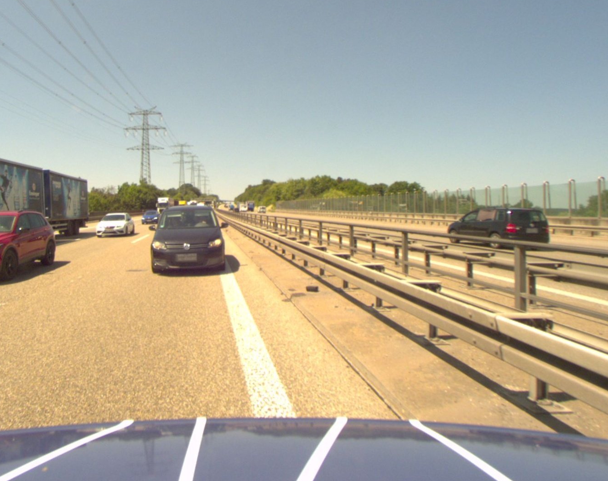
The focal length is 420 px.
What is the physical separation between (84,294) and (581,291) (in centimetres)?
761

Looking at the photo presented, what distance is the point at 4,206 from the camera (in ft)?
49.4

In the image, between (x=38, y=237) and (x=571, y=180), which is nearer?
(x=38, y=237)

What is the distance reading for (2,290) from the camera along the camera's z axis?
7786 millimetres

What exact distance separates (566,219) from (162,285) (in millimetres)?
13313

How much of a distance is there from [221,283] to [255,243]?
8.33m

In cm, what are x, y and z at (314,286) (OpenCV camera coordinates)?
(6, 86, 826)

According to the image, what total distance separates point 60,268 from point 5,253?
304 cm

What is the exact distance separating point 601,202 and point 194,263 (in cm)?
2886

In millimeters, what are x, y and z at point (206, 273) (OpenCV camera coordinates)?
(-2204, 736, 8877)

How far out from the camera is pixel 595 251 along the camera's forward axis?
15154mm

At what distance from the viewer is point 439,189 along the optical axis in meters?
47.5

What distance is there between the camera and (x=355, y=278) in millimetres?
5608

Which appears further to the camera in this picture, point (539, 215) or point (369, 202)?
point (369, 202)

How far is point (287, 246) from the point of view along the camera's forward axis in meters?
9.78

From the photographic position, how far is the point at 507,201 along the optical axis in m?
37.9

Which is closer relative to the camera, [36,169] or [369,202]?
[36,169]

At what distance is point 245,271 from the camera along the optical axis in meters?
10.5

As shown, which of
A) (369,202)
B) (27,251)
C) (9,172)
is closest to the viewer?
(27,251)

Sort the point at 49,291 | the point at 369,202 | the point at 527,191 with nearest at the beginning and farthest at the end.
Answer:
the point at 49,291
the point at 527,191
the point at 369,202

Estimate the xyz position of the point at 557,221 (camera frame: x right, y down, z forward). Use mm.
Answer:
(7787, -718, 16000)

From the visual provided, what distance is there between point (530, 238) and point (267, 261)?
396 inches

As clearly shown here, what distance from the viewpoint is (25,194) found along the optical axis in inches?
670
